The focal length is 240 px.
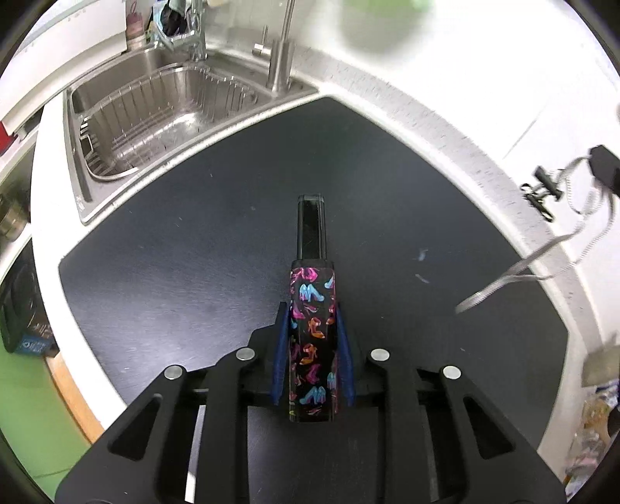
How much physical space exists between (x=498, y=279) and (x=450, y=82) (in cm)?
28.6

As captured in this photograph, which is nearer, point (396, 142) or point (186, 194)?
point (186, 194)

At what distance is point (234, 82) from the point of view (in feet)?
1.095

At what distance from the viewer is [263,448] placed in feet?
0.411

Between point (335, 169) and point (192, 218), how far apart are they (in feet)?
0.526

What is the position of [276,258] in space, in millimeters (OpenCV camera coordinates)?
(-27, 6, 194)

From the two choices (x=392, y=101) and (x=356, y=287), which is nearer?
(x=356, y=287)

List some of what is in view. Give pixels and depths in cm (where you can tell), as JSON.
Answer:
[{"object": "long black box", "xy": [312, 310], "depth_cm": 11.1}, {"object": "steel sink", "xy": [163, 112], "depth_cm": 41.1}, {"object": "strap", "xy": [516, 271]}, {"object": "black mat", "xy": [193, 249], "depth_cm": 18.4}]

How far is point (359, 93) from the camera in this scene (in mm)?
344

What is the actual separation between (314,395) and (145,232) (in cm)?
19.3

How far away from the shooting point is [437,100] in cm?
27.3

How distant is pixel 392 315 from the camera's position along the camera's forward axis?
190 millimetres

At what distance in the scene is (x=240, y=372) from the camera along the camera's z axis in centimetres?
6.9

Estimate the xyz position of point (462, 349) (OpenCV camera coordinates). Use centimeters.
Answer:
(15.1, 9.7, 18.6)

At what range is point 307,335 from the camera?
10.7 centimetres

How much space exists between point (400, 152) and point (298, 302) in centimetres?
27.9

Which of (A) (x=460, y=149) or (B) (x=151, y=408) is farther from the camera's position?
(A) (x=460, y=149)

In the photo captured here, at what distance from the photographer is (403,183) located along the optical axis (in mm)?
267
